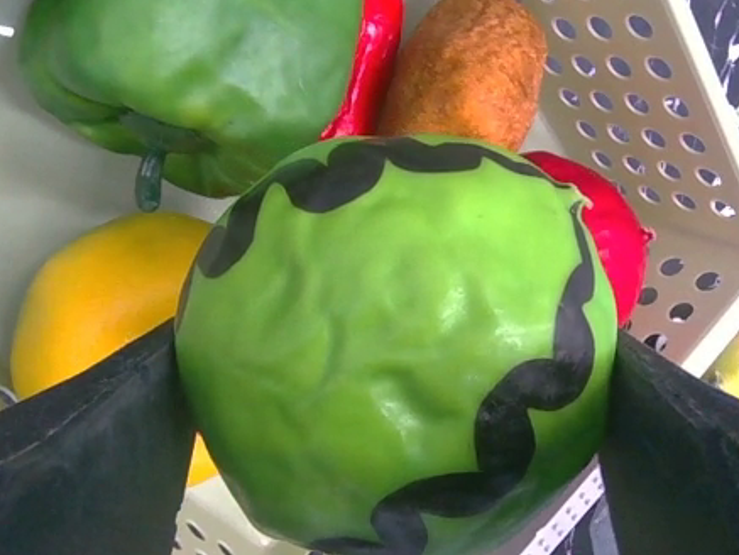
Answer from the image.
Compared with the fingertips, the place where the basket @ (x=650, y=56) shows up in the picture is higher.
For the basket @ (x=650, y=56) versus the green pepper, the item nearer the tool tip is the green pepper.
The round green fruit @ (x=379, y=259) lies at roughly 10 centimeters from the camera.
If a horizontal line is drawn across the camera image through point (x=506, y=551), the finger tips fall above it.
